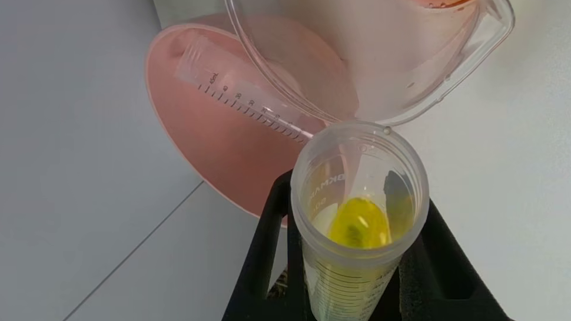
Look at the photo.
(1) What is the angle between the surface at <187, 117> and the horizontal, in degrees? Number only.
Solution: 71
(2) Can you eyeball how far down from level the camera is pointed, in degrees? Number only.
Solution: 34
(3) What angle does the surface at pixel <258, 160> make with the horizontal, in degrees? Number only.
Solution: 65
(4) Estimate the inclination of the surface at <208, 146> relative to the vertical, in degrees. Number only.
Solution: 18
